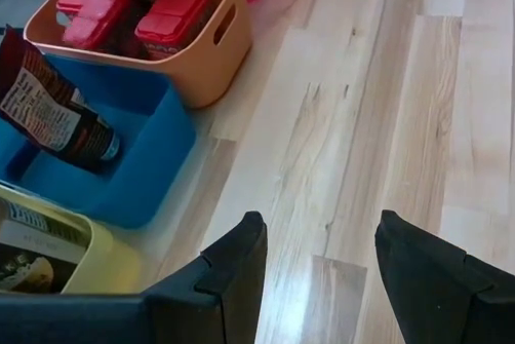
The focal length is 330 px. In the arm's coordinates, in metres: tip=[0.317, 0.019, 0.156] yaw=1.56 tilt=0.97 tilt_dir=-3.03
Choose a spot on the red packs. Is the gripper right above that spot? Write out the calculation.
Red packs: pixel (133, 9)
Where the gripper would land: (342, 318)
Gap right in the image ~ -0.167 m
Gap up in the image ~ 0.259 m
Image right, in the arm's axes = (cos(yaw), sin(yaw)) = (cos(1.56), sin(1.56)) = (0.011, 1.000)
Image up, in the arm's axes = (-sin(yaw), cos(yaw)) = (-1.000, 0.011)
Move = gap right * image right + gap up * image up = -0.167 * (0.011, 1.000) + 0.259 * (-1.000, 0.011) = (-0.261, -0.164) m
Target = tip + move = (0.317, 0.019) + (-0.261, -0.164) = (0.056, -0.145) m
Length of the move = sqrt((-0.261)**2 + (-0.164)**2) = 0.308 m
Lined up (within 0.02 m)? 0.308 >= 0.02, so no
